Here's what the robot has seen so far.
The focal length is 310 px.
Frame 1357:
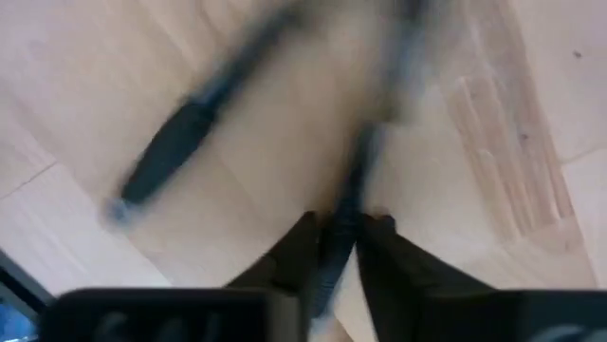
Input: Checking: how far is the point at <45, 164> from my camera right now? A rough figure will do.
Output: Roughly 102 millimetres
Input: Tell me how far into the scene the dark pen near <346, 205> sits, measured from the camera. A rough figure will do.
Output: Roughly 100 millimetres
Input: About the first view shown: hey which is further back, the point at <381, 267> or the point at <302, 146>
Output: The point at <302, 146>
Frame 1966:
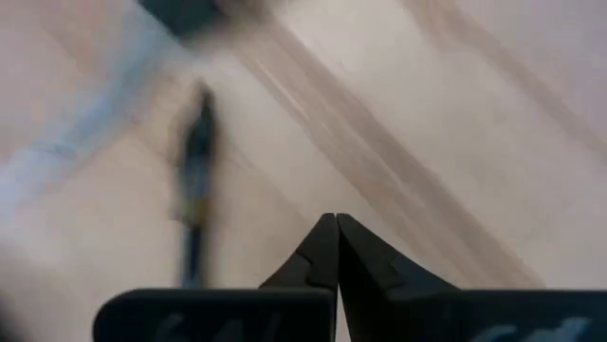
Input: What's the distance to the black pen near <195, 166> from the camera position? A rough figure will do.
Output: Roughly 126 millimetres
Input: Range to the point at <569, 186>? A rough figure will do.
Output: Roughly 107 millimetres
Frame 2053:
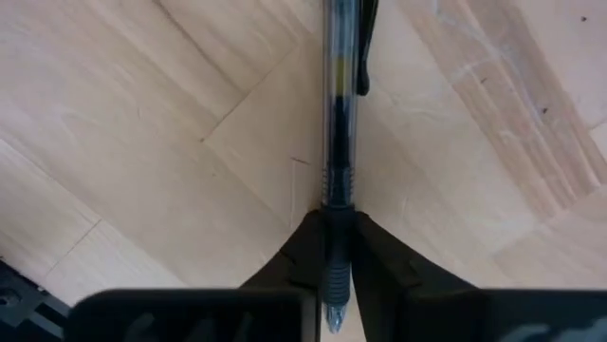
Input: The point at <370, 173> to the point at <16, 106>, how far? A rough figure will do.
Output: Roughly 106 millimetres
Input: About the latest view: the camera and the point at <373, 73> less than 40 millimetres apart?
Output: No
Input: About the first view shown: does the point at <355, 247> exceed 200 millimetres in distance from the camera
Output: No
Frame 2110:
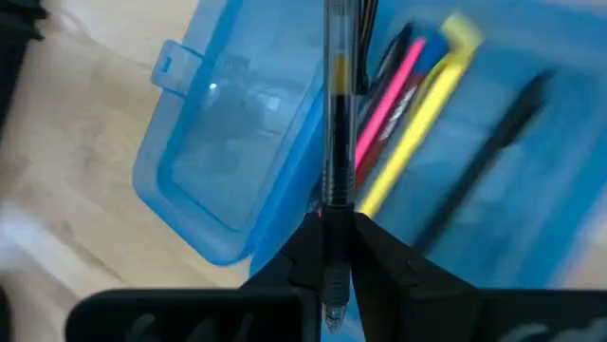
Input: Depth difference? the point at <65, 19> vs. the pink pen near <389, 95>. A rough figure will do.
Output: Roughly 124 millimetres
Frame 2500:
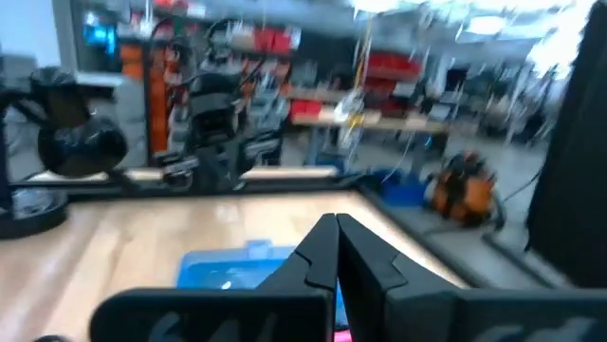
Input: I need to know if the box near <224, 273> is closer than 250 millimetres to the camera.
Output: No
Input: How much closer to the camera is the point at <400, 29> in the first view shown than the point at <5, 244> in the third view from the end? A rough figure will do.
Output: 22 millimetres
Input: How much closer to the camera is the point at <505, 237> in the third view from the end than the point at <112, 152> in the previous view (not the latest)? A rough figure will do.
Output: 180 millimetres
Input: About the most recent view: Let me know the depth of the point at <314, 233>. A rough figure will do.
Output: Roughly 87 millimetres
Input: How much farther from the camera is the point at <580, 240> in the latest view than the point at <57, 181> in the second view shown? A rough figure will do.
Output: 1815 millimetres
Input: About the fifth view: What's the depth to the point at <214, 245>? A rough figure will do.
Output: Roughly 486 millimetres
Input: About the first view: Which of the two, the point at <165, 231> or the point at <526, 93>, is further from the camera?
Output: The point at <165, 231>
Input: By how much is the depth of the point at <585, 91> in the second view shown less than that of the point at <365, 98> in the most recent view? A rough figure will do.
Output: 3009 millimetres
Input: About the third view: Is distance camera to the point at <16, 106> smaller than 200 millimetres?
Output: Yes
